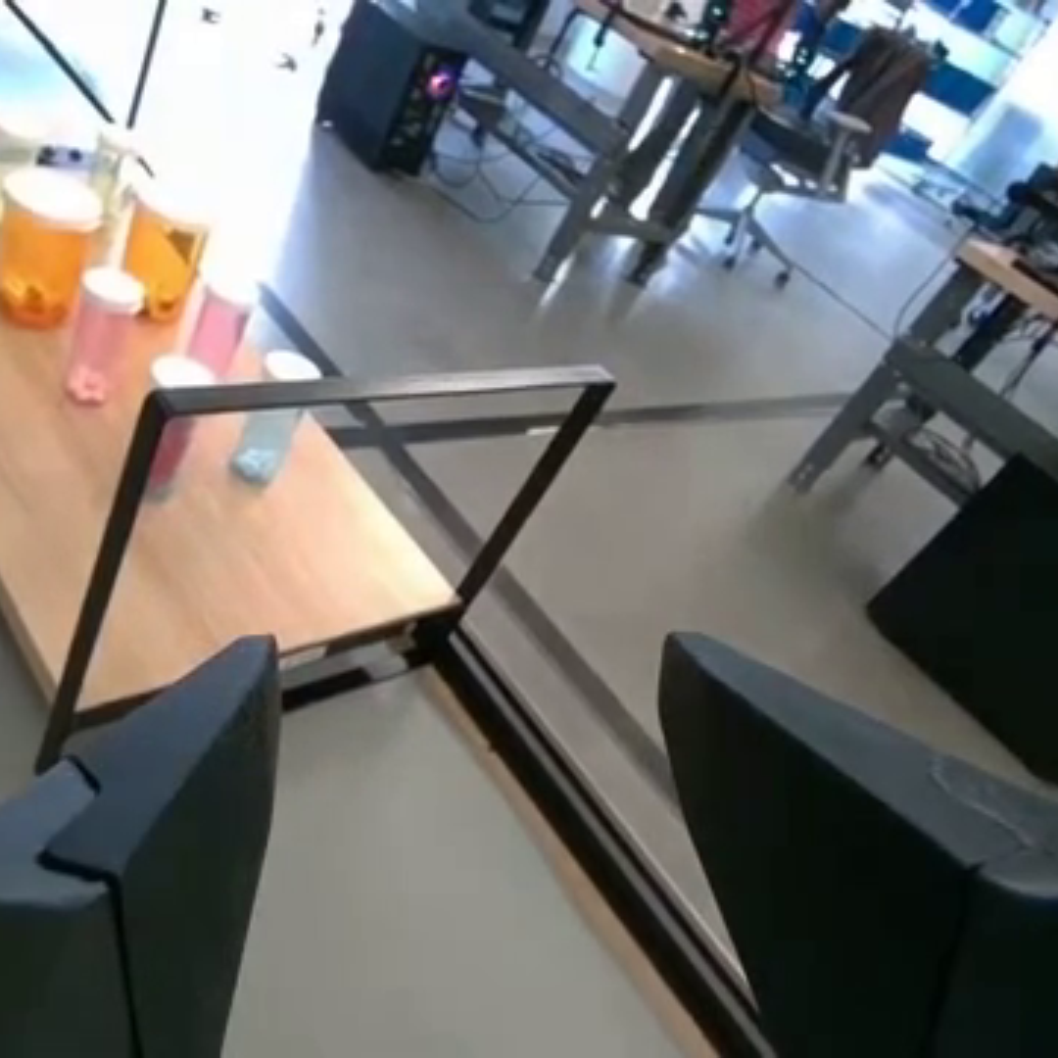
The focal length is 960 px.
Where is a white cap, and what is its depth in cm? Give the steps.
Pixel: (45, 192)
Edge pixels: (6, 177), (100, 217)
Size in the image = sqrt((100 - 6)**2 + (217 - 177)**2) = 102 px
Physical size ~ 4.7 cm
Depth = focal length * physical size / size in the image = 960 * 4.7 / 102 = 44.2 cm
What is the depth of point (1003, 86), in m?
4.11
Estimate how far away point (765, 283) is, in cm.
440.9
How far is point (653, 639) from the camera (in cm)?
206.7
